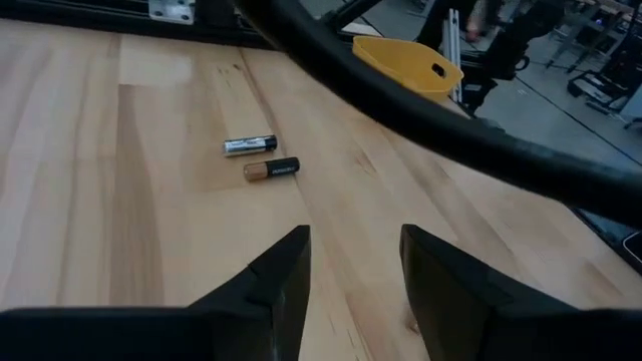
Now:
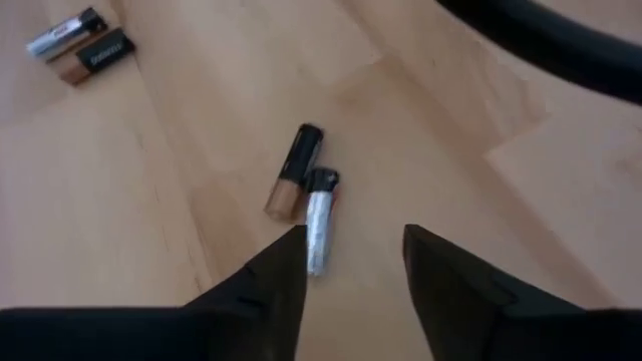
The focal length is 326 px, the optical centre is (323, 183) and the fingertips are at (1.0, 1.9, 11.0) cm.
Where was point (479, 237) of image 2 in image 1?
out of view
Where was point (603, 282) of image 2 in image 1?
out of view
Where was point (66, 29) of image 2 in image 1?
[255, 143]
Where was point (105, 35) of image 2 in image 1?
[286, 158]
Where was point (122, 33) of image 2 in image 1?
[298, 161]
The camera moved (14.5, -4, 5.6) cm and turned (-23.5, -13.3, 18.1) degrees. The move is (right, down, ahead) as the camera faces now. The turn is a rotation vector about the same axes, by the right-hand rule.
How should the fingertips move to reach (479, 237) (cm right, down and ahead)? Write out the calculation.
Match in image 1: out of view, so can't triangulate
Estimated depth ≈ 14.3 cm
Right of the camera = (x - centre x) · depth / focal length = (479 - 323) · 14.3 / 326 = 6.8 cm
Down from the camera = (y - centre y) · depth / focal length = (237 - 183) · 14.3 / 326 = 2.4 cm
From the fingertips = (right, down, depth) - fingertips = (6.8, 2.4, 14.3) - (1.0, 1.9, 11.0) = (5.8, 0.5, 3.3) cm
Between the fingers? no
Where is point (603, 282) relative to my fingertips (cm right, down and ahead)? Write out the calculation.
Match in image 1: out of view, so can't triangulate
Estimated depth ≈ 13.1 cm
Right of the camera ≈ 11.4 cm
Down from the camera ≈ 4.0 cm
From the fingertips = (right, down, depth) - fingertips = (11.4, 4.0, 13.1) - (1.0, 1.9, 11.0) = (10.4, 2.1, 2.1) cm
Between the fingers? no
